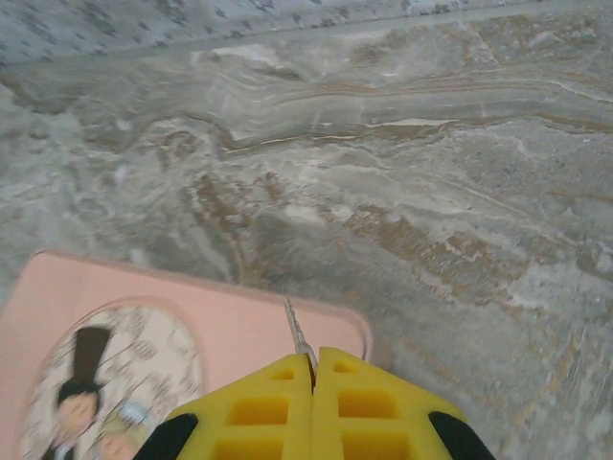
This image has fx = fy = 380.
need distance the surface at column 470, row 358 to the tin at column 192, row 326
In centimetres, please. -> 16.2 centimetres
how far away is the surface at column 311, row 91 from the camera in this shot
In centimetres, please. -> 34.9 centimetres
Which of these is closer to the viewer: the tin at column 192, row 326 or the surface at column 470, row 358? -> The tin at column 192, row 326
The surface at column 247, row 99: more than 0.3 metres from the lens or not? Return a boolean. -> True
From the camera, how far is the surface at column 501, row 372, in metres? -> 0.214 metres
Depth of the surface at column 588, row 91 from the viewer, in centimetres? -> 26.3 centimetres
